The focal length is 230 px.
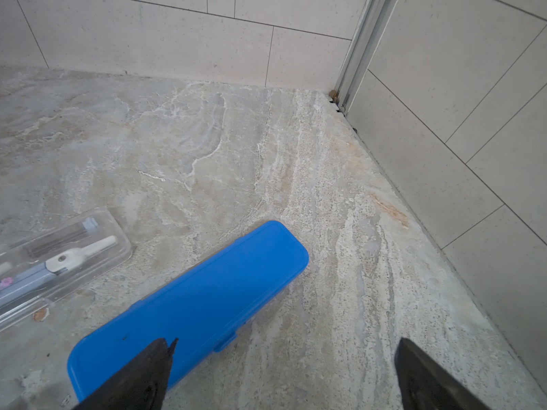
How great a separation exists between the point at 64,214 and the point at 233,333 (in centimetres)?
16.5

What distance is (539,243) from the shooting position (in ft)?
0.706

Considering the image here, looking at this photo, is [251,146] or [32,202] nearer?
[32,202]

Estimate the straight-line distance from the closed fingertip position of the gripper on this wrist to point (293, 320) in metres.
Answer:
0.084

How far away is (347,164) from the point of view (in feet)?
1.003

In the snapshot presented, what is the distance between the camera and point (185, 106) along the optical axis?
317 millimetres

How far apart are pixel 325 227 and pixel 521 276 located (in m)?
0.212

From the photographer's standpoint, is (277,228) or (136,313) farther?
(277,228)

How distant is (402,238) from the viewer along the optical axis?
0.796 feet

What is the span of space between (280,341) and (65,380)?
12.5cm

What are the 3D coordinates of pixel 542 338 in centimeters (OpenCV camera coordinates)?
(26.9, 12.4, 21.6)

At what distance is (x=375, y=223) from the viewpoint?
9.83 inches

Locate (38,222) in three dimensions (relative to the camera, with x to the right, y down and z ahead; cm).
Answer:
(-18.1, 1.3, 18.3)

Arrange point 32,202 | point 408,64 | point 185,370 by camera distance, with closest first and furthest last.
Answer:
point 185,370 → point 32,202 → point 408,64

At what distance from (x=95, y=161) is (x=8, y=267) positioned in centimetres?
11.3

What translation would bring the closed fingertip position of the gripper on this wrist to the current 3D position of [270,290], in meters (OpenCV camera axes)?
(-0.006, 0.004, 0.072)

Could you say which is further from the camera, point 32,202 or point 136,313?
point 32,202

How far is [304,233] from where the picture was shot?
223mm

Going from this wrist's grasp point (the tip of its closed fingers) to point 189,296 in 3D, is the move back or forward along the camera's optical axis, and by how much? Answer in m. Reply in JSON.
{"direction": "forward", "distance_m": 0.059}

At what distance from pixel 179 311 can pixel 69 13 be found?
38.3 centimetres

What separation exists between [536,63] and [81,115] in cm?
46.5

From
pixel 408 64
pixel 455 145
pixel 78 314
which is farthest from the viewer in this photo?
pixel 408 64

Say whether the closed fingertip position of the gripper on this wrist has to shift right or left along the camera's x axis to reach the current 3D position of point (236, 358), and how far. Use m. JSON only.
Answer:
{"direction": "left", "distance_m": 0.028}

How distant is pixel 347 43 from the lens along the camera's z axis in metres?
0.408

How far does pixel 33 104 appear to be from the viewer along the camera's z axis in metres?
0.264

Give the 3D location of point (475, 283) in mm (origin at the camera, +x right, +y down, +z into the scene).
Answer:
(247, 90, 269)

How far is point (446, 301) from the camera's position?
20.4 centimetres
